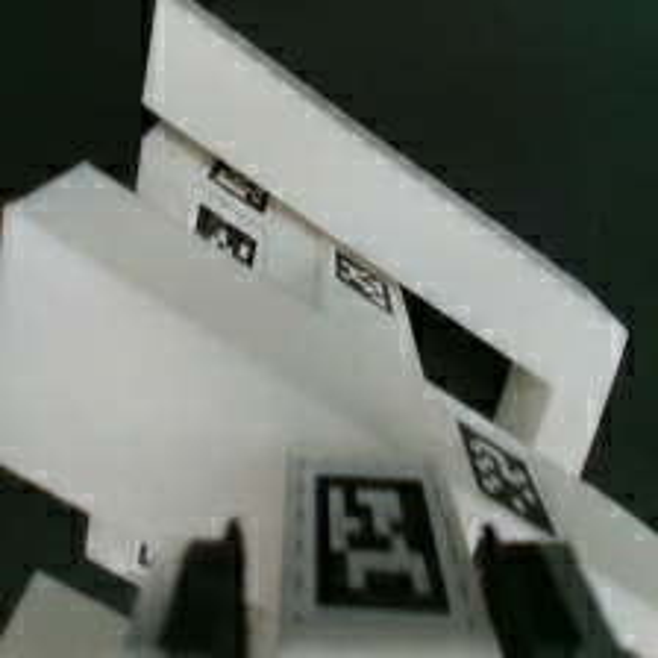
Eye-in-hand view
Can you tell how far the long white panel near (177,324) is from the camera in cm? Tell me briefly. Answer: Around 9 cm.
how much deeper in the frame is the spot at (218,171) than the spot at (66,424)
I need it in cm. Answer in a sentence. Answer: It's 6 cm farther away.
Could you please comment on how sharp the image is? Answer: The image is rather soft and low in resolution, with the dark shapes at the bottom edge noticeably blurred.
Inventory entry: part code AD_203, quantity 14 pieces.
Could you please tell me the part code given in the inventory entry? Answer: The part code is AD_203.
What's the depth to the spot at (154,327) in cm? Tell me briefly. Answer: Maybe 9 cm.
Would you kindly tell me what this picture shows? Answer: It shows several pale, flat-sided pieces, some carrying square black-and-white markers, with blurry dark gripper fingers at the bottom edge.
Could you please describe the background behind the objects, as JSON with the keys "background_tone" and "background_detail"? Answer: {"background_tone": "very dark", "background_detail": "mostly plain"}
